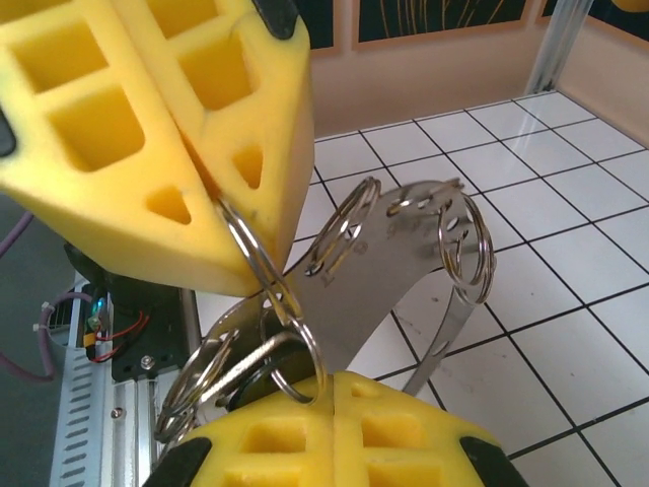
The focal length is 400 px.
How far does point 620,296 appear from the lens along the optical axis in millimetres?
436

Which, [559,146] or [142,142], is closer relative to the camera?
[142,142]

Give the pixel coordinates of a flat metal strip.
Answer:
(401,259)

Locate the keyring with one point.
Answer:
(246,249)

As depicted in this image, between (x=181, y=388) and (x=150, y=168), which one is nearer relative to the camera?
(x=150, y=168)

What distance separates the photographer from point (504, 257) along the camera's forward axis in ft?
1.565

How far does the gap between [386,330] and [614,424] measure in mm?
212

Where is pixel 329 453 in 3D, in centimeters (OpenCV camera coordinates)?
(0.1, 3.1, 6.0)

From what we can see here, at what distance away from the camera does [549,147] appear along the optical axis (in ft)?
2.057

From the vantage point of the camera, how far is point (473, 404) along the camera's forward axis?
1.187 ft

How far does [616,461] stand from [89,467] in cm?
43.8

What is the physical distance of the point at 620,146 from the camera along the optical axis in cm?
62.5

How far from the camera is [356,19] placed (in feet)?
2.028

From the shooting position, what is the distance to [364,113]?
723mm

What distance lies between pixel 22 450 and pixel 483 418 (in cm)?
40.3

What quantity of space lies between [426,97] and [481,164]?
0.717ft

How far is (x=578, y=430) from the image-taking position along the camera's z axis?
1.131 feet

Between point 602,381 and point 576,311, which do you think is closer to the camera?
point 602,381

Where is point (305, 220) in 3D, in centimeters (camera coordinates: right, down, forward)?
(-2.4, -3.6, 52.9)
